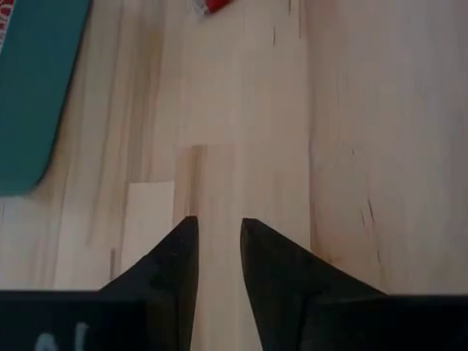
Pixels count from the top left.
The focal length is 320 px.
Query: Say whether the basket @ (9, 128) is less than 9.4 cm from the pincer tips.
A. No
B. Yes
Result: A
